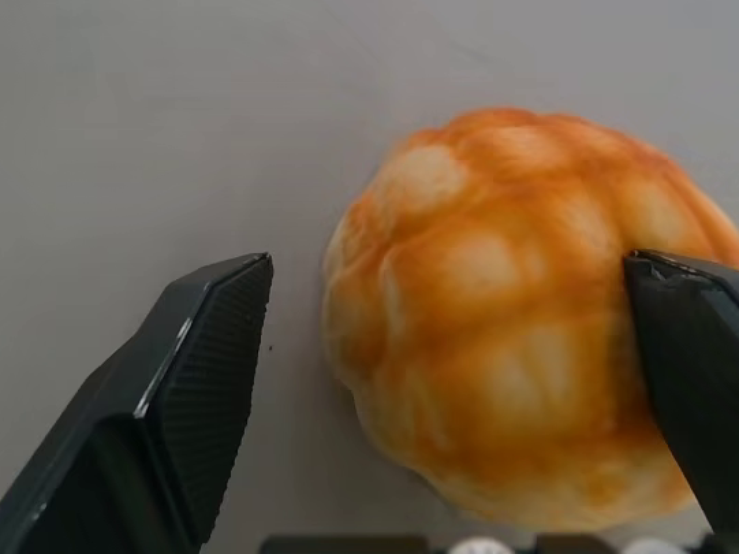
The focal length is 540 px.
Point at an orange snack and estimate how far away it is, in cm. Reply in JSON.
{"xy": [529, 370], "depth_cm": 7.9}
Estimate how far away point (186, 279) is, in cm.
8.0
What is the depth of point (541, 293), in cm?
8.2
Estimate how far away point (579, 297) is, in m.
0.083
